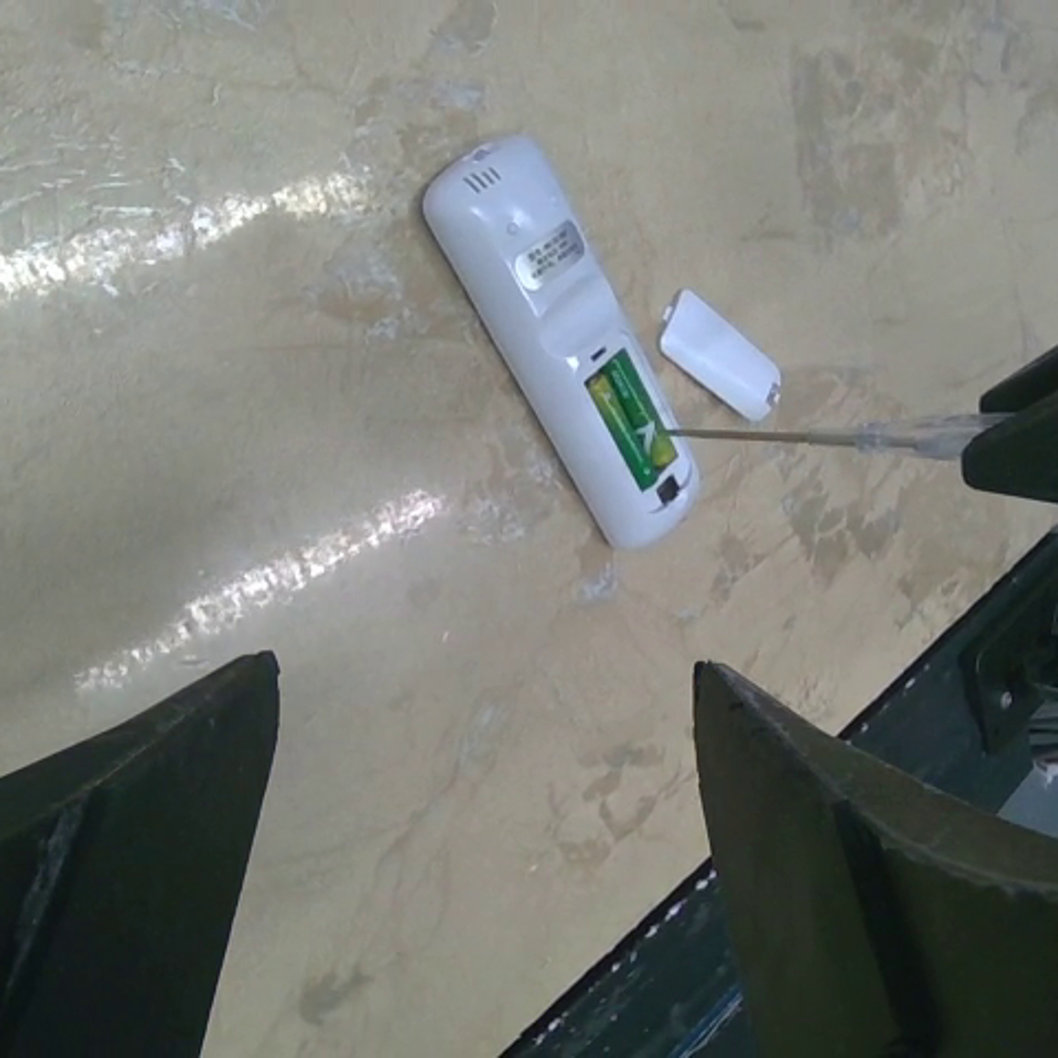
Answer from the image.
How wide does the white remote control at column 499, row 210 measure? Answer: approx. 42 mm
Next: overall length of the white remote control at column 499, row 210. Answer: approx. 139 mm
